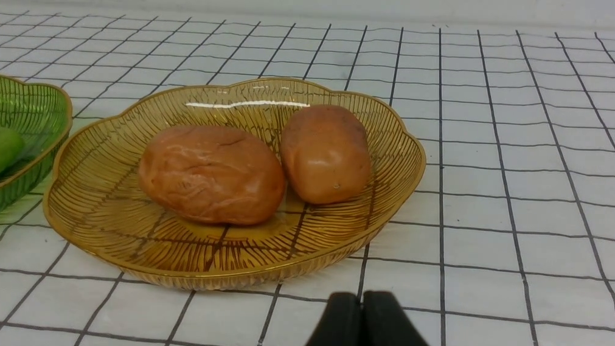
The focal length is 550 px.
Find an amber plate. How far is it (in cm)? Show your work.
Location: (101, 216)
Edges: (43, 206), (426, 163)
Size in the image = sqrt((426 - 43)^2 + (206 - 163)^2) = 385 px
Physical size ≈ 24.1 cm
Distance from the camera = focal length * physical size / size in the image = 550 * 24.1 / 385 = 34.4 cm
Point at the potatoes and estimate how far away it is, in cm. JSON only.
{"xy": [211, 174], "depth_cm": 33.5}
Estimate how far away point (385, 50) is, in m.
0.647
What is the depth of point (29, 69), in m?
0.603
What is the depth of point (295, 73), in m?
0.592
